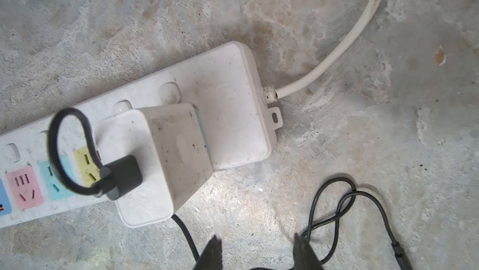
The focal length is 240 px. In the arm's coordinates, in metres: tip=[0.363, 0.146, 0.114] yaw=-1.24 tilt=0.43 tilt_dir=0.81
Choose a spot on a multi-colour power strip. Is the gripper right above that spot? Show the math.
Multi-colour power strip: pixel (17, 192)
Spot straight below the gripper: (286, 170)
Offset right in the image: about -0.247 m
Offset up in the image: about -0.029 m
Image right, in the arm's axes = (cos(yaw), sin(yaw)) = (cos(-1.24), sin(-1.24)) = (0.325, -0.946)
Image up, in the arm's axes = (-sin(yaw), cos(yaw)) = (0.946, 0.325)
Move = offset right * image right + offset up * image up = -0.247 * (0.325, -0.946) + (-0.029) * (0.946, 0.325) = (-0.108, 0.224) m
Goal = tip + move = (0.363, 0.146) + (-0.108, 0.224) = (0.255, 0.370) m
Length of the move = sqrt((-0.108)^2 + 0.224^2) = 0.249 m
Lined up (within 0.02 m)? 0.249 >= 0.02, so no
